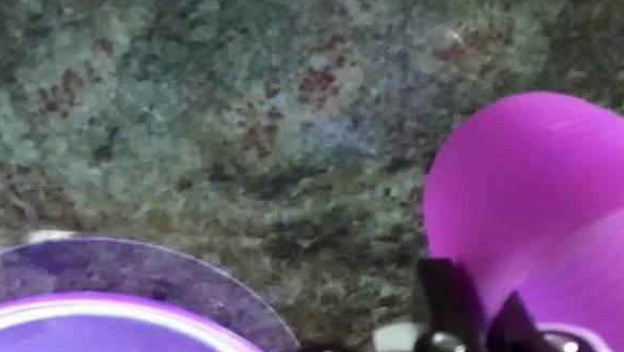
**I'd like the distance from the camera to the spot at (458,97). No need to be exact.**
Approximately 10 inches.

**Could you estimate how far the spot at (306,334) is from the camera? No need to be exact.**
11 inches, roughly.

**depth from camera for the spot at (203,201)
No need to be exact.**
About 10 inches from the camera.

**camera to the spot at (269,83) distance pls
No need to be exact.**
I'd estimate 10 inches.

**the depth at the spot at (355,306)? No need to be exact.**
About 11 inches from the camera.

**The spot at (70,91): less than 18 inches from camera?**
yes

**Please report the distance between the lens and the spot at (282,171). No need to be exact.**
I'd say 10 inches.

